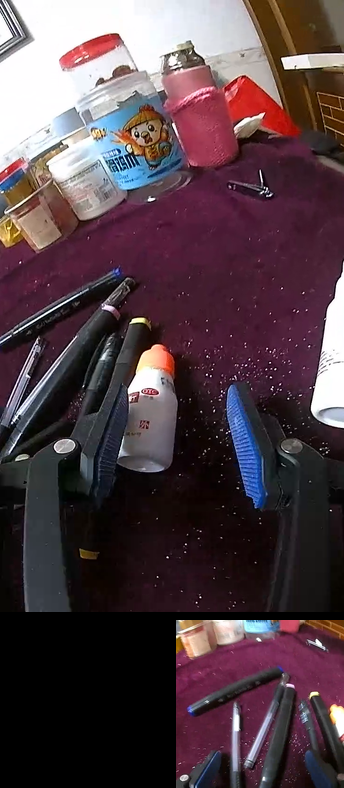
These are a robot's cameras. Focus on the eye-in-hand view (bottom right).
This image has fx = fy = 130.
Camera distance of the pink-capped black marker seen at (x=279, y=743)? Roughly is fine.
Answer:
Somewhere near 0.12 m.
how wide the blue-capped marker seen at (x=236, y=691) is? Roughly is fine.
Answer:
I'd put it at 0.02 m.
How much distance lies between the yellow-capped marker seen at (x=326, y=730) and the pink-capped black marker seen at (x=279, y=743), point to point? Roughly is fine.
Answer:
They're about 0.05 m apart.
